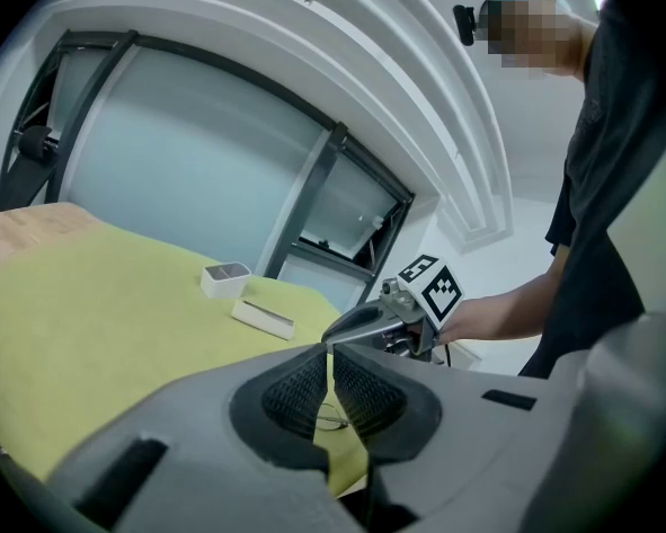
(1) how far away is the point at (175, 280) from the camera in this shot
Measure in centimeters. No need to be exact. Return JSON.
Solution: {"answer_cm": 37}
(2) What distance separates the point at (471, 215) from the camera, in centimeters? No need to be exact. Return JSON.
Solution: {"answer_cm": 154}
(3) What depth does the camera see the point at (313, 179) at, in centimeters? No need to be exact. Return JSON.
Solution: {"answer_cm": 100}
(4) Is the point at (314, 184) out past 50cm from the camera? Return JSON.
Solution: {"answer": true}
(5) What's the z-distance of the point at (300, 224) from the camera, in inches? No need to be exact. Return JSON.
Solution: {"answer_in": 41}
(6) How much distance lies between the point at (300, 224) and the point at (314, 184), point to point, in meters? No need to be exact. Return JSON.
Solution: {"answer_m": 0.28}
